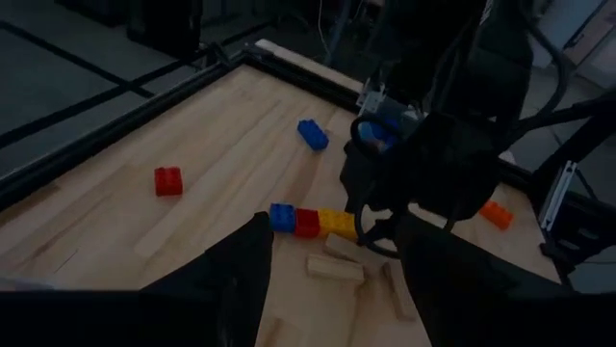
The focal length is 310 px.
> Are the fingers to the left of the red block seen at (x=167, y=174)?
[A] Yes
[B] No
B
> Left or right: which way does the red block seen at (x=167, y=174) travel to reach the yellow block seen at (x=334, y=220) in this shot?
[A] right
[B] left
A
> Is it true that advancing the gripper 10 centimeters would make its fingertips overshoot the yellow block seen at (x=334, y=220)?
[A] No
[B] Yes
A
